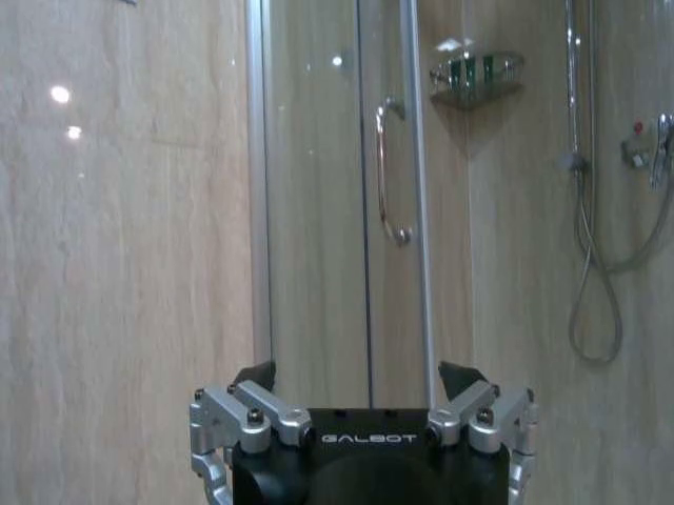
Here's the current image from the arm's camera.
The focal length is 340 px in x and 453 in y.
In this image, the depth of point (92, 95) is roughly 64.4 centimeters.
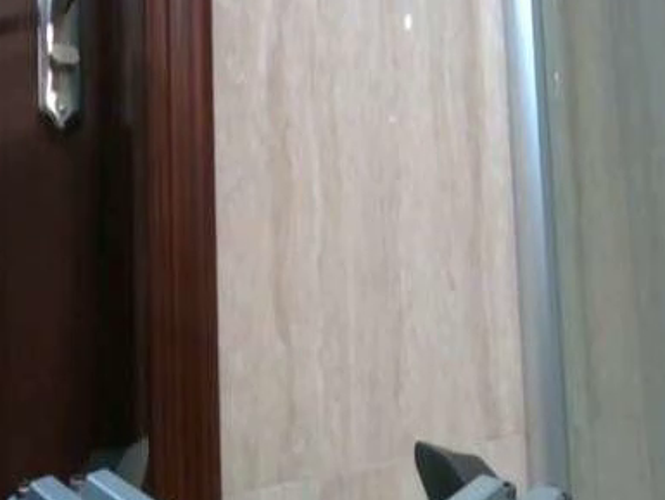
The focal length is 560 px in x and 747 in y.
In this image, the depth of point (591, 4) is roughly 106.4 centimeters.
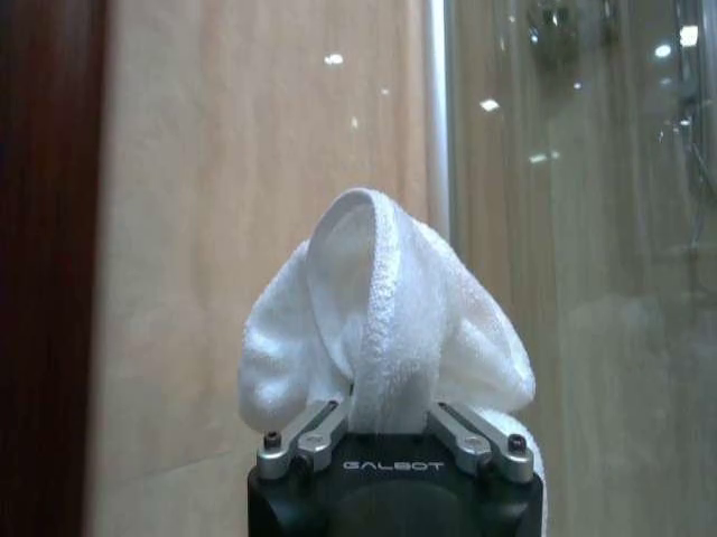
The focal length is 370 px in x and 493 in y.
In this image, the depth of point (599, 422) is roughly 50.0 centimeters.
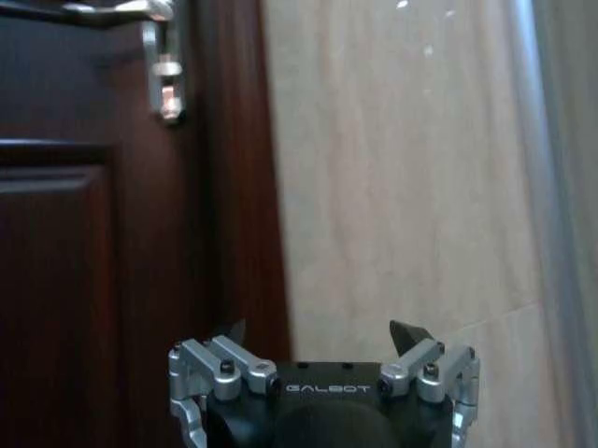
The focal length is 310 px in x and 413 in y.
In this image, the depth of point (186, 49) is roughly 45.7 centimeters.
